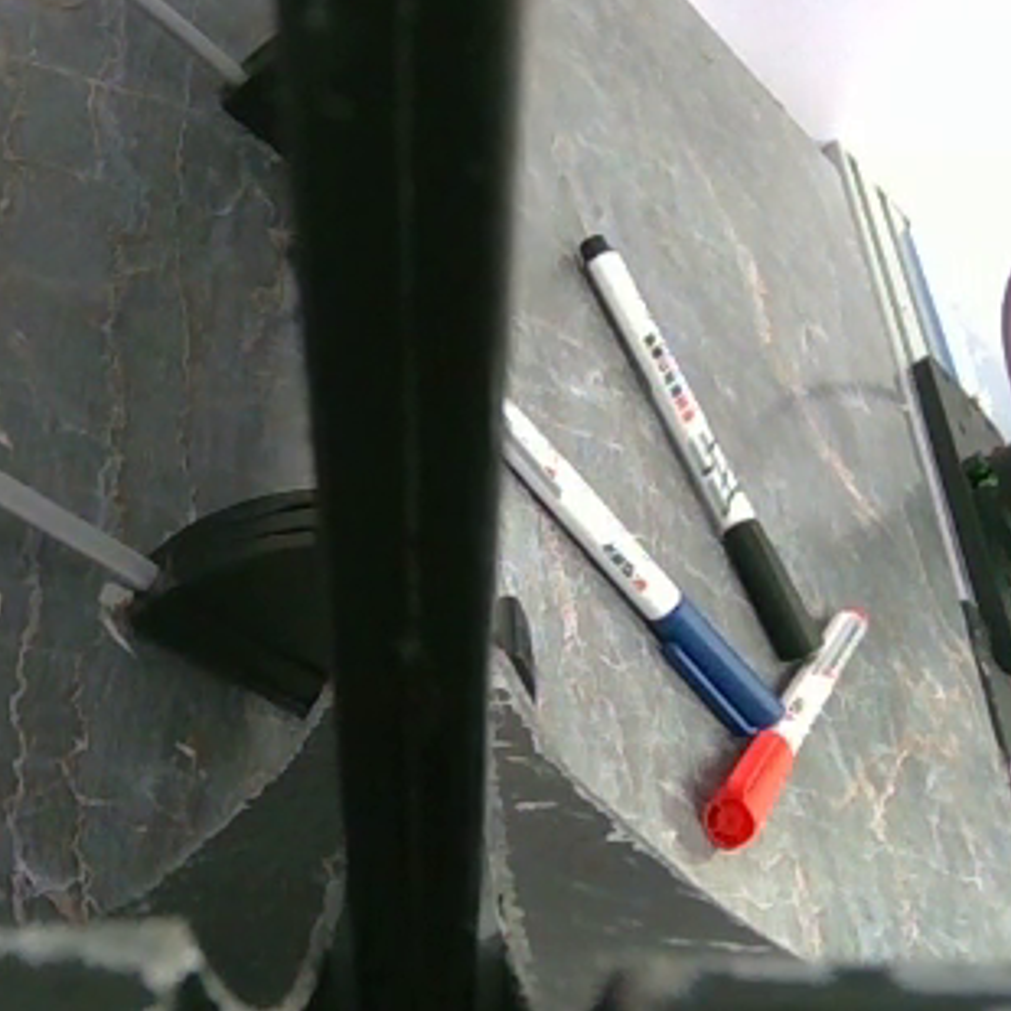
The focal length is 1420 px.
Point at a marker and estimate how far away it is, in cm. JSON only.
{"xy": [751, 556], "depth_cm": 40.0}
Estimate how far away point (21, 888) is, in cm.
18.3
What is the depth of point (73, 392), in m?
0.24
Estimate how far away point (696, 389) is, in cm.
45.4
